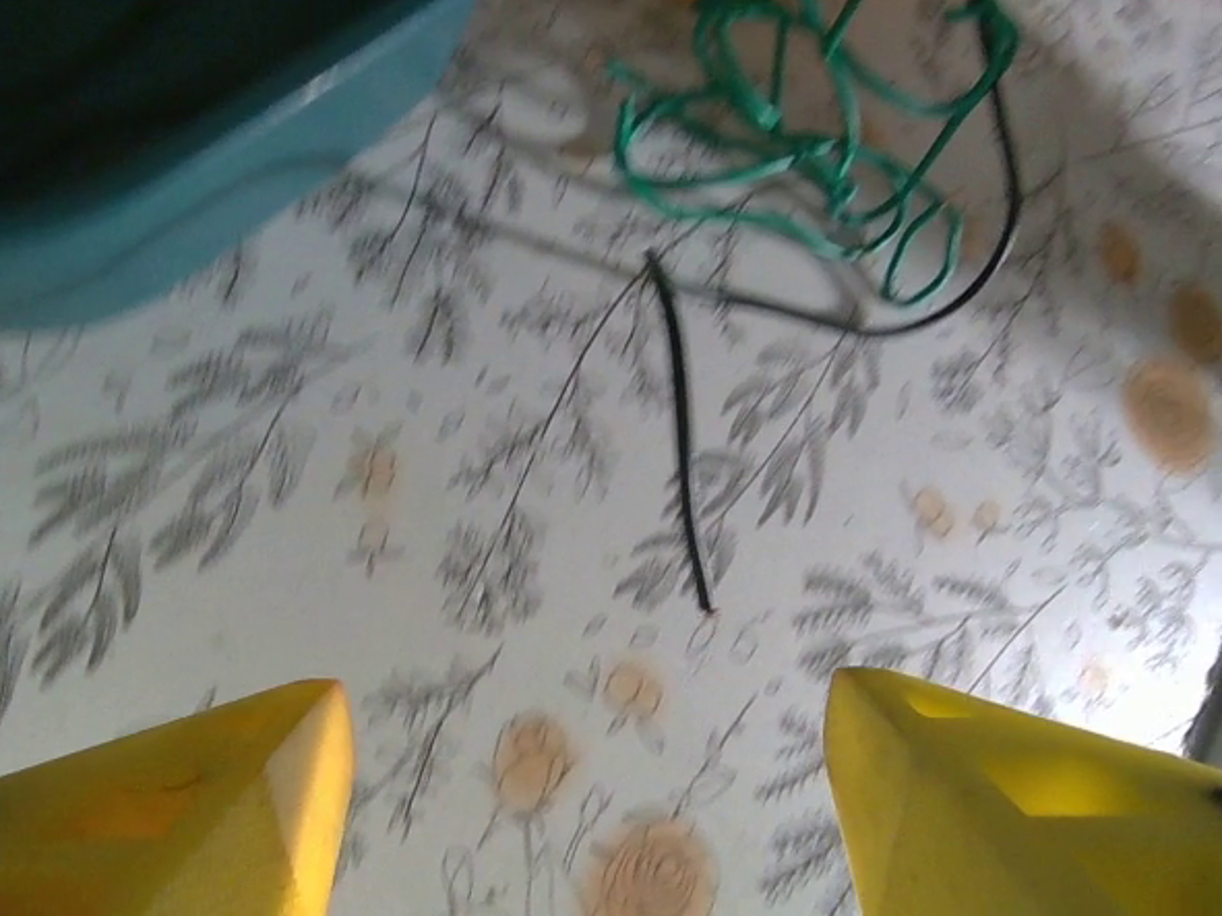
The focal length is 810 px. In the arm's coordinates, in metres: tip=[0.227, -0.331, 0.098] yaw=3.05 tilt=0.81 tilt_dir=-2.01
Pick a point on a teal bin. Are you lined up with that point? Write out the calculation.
Teal bin: at (133, 89)
Going straight down, the gripper lands at: (458, 696)
Gap right in the image ≈ -0.076 m
Gap up in the image ≈ 0.125 m
Image right, in the arm's axes = (cos(yaw), sin(yaw)) = (cos(3.05), sin(3.05)) = (-0.996, 0.091)
Image up, in the arm's axes = (-sin(yaw), cos(yaw)) = (-0.091, -0.996)
Move = gap right * image right + gap up * image up = -0.076 * (-0.996, 0.091) + 0.125 * (-0.091, -0.996) = (0.064, -0.131) m
New position = tip + move = (0.227, -0.331) + (0.064, -0.131) = (0.291, -0.462) m
Distance to move = sqrt(0.064^2 + (-0.131)^2) = 0.146 m
Lined up (within 0.02 m)? 0.146 >= 0.02, so no
